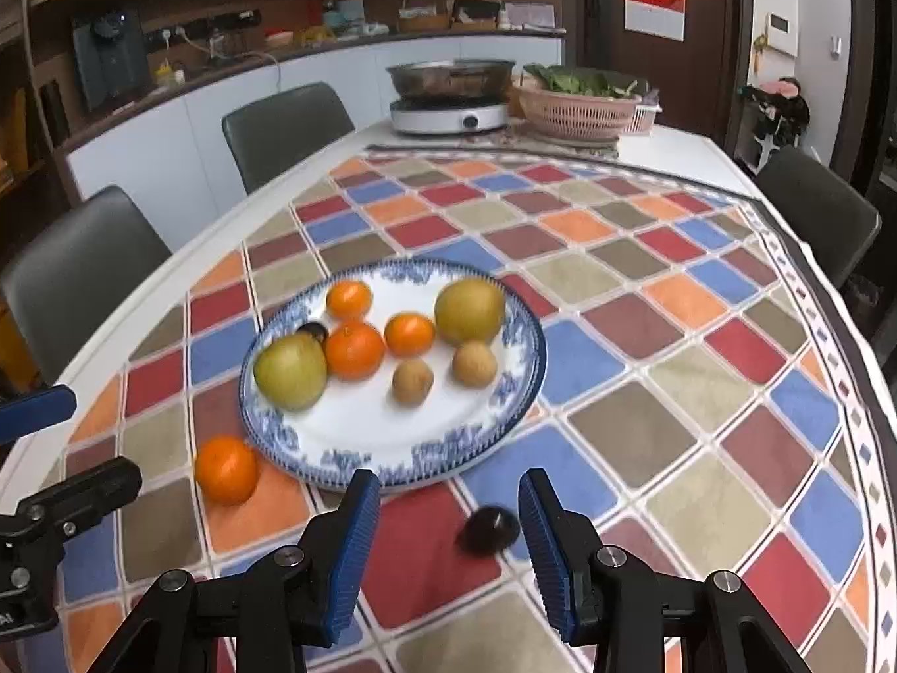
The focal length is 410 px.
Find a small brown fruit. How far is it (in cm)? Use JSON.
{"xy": [474, 364], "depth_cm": 25.0}
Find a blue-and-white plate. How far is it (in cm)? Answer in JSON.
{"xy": [357, 427], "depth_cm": 24.4}
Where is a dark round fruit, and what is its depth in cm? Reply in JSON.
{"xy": [492, 527], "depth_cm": 17.9}
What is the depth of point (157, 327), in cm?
34.1
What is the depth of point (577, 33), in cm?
143.9
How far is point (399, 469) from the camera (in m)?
0.213
